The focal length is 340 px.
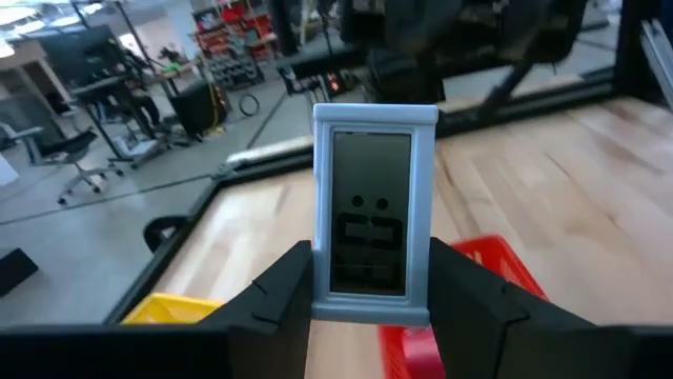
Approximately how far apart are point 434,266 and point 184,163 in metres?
3.83

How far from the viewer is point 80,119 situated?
151.18 inches

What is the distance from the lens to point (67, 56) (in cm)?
320.3

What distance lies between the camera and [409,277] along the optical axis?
0.291ft

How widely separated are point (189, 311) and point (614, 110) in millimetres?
627

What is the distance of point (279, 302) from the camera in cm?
6.5

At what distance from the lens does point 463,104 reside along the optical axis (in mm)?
625

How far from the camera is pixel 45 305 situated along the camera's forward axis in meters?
2.04

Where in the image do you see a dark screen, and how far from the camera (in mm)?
(375, 211), 91 mm

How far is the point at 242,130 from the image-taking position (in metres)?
3.99

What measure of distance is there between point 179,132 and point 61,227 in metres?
1.68

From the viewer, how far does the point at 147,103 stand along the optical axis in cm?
402.7

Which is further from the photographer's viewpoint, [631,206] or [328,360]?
[631,206]

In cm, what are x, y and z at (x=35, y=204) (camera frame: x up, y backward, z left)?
(-13.3, -372.5, 336.5)

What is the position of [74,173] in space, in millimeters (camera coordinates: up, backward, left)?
(245, -4221, 3326)

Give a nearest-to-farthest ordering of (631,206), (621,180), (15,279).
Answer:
(631,206) < (621,180) < (15,279)

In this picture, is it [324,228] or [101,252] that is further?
[101,252]

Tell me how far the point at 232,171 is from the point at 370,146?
24.60 inches
